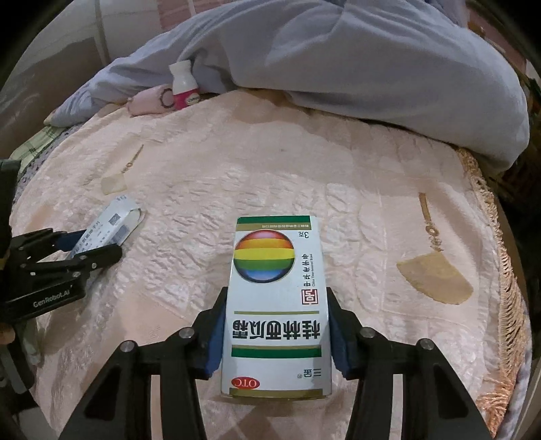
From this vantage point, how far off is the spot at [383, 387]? 0.044 m.
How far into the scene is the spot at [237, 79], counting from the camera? 0.249 m.
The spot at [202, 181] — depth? 0.205 m.
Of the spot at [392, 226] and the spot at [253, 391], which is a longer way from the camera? The spot at [392, 226].
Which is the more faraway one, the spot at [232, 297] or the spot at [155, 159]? The spot at [155, 159].
